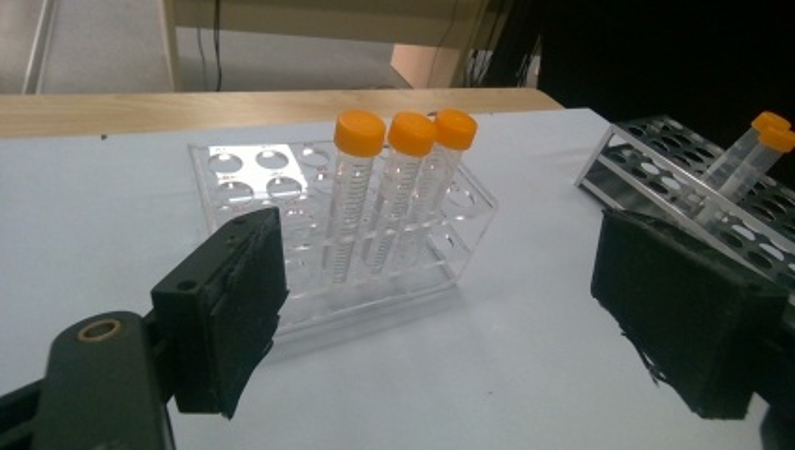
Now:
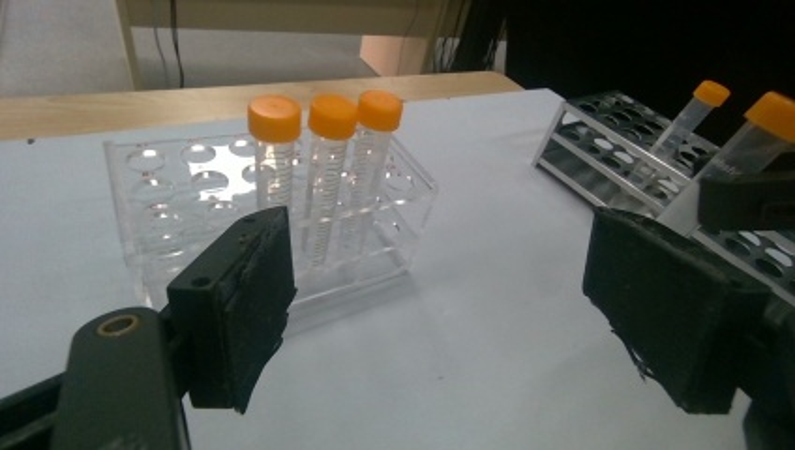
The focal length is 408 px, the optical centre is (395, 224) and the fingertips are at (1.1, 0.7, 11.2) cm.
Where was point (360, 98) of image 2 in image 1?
[438, 117]
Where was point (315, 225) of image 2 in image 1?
[379, 237]
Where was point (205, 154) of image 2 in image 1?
[278, 161]
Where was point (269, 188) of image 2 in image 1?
[345, 198]
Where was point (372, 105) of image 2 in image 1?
[449, 125]
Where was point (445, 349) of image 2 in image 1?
[494, 364]
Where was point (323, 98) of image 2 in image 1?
[404, 116]
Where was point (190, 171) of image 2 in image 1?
[265, 176]
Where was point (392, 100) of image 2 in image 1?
[468, 120]
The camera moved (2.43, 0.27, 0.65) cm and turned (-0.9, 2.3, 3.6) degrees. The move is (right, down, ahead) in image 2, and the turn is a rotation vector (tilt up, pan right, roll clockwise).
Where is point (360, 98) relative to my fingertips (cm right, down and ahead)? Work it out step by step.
Match in image 1: (438, 117)
Lens distortion: small
Without the rotation = (438, 117) rotated by (0.9, -2.3, -3.6) degrees = (415, 108)
Shift in x = 415 - 360 = 55 px
Pixels from centre = 415 - 395 = 20 px
Depth = (focal length * move right - pixels from centre * move ahead) / shift = (408 * 2.43 - 20 * 0.65) / 55 = (991.44 - 13) / 55 = 978.44 / 55 = 17.8 cm
Right of the camera = (x - centre x) * depth / focal length = (360 - 395) * 17.8 / 408 = -1.5 cm
Down from the camera = (y - centre y) * depth / focal length = (98 - 224) * 17.8 / 408 = -5.5 cm
Offset = (right, down, depth) - fingertips = (-1.5, -5.5, 17.8) - (1.1, 0.7, 11.2) = (-2.6, -6.2, 6.6) cm
Between the fingers? no
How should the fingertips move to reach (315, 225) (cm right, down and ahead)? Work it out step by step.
Match in image 1: (379, 237)
Lens distortion: small
Without the rotation = (379, 237) rotated by (0.9, -2.3, -3.6) degrees = (363, 232)
Shift in x = 363 - 315 = 48 px
Pixels from centre = 363 - 395 = -32 px
Depth = (focal length * move right - pixels from centre * move ahead) / shift = (408 * 2.43 - (-32) * 0.65) / 48 = (991.44 - (-20.8)) / 48 = 1012.24 / 48 = 21.1 cm
Right of the camera = (x - centre x) * depth / focal length = (315 - 395) * 21.1 / 408 = -4.1 cm
Down from the camera = (y - centre y) * depth / focal length = (225 - 224) * 21.1 / 408 = 0.1 cm
Offset = (right, down, depth) - fingertips = (-4.1, 0.1, 21.1) - (1.1, 0.7, 11.2) = (-5.2, -0.6, 9.9) cm
Between the fingers? no
